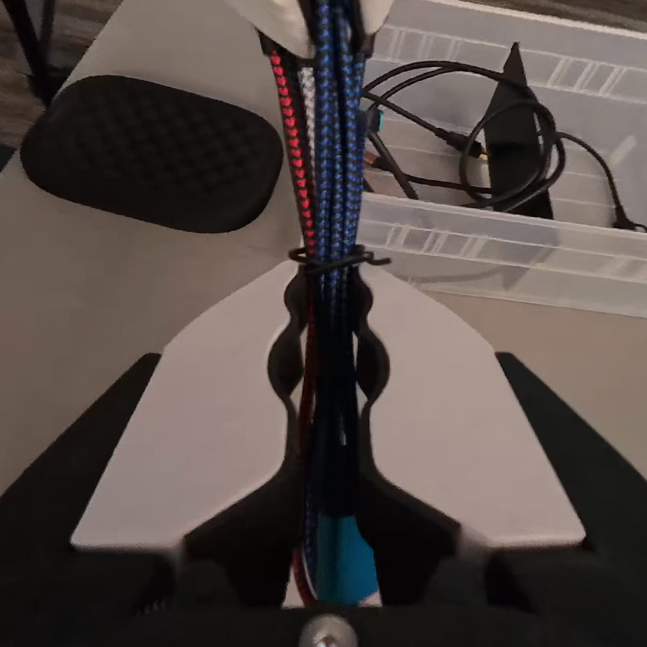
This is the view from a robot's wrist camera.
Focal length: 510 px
The spot at (249, 426) to the spot at (238, 142), how far? (Unit: m) -> About 0.350m.
Checking: how far is the spot at (340, 180) from my camera right now? (Unit: m) -> The spot at (340, 180) sits about 0.116m away.
Is the spot at (249, 426) more distant from the camera than 0.034m? -> yes
Checking: how far is the spot at (588, 19) from my camera right now? (Unit: m) -> 1.983m from the camera.
If I drew a straight line from the spot at (340, 180) to the spot at (136, 313), how long would it be? (Unit: m) -> That's roughly 0.249m.
Depth of the spot at (136, 313) minus depth of the spot at (609, 564)? (Unit: m) -> I'd say 0.267m.
I'd like to know which is nearer the camera: the spot at (238, 142) or the spot at (36, 399). -> The spot at (36, 399) is closest.
Distance between the spot at (588, 19) and the spot at (36, 399) please
(Unit: m) -> Best guess: 2.475m.
